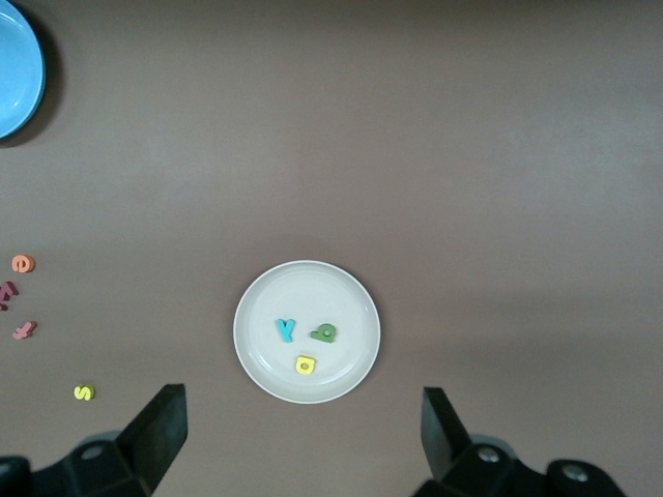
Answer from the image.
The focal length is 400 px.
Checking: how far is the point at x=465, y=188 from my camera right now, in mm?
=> Around 536 millimetres
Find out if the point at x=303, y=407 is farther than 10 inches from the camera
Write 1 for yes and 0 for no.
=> 1
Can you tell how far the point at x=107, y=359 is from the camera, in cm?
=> Around 58.1 centimetres
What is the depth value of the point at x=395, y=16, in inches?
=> Around 20.5 inches
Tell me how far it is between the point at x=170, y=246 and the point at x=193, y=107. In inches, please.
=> Around 7.7 inches
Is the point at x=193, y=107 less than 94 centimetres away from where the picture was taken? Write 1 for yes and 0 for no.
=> 1
